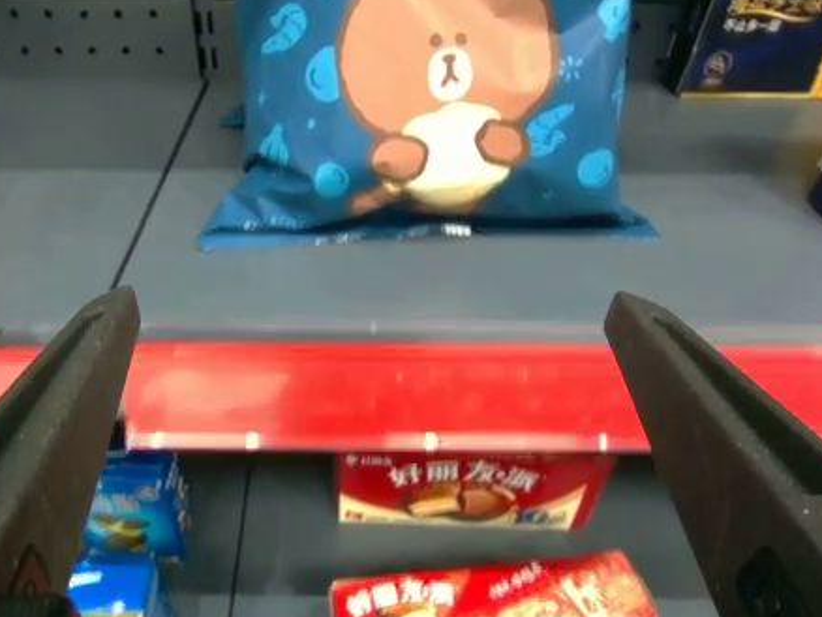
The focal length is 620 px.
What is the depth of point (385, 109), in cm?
26.7
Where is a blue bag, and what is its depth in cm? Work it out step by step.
Pixel: (434, 96)
Opposite edges: (244, 119), (620, 108)
Span in pixels = √((620 − 244)² + (119 − 108)²) = 376 px
Real span ≈ 17.2 cm
Depth = focal length × real span ÷ span in pixels = 620 × 17.2 ÷ 376 = 28.4 cm
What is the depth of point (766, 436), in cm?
8.6
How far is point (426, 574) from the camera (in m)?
0.505
